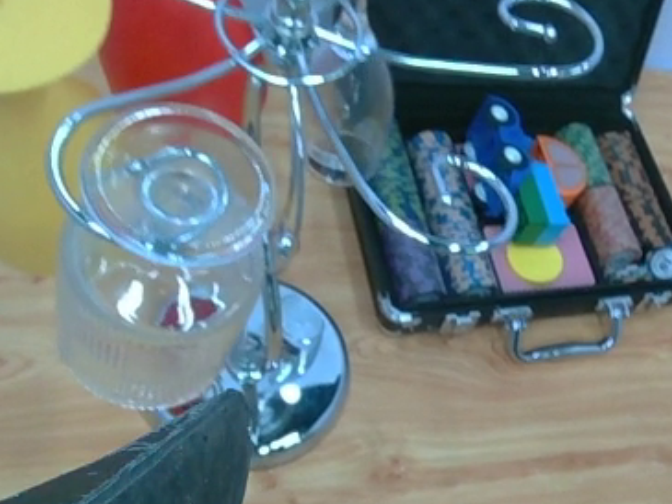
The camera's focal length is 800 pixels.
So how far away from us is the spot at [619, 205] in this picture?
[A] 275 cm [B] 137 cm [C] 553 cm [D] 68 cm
D
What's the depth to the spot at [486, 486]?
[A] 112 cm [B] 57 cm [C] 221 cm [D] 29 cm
B
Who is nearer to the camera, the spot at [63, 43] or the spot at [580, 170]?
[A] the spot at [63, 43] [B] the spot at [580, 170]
A
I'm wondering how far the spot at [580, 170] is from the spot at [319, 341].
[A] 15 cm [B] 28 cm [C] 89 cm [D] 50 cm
B
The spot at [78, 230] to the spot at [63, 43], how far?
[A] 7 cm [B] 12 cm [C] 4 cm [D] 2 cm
A
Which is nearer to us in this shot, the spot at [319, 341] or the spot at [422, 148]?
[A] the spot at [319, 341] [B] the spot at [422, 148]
A
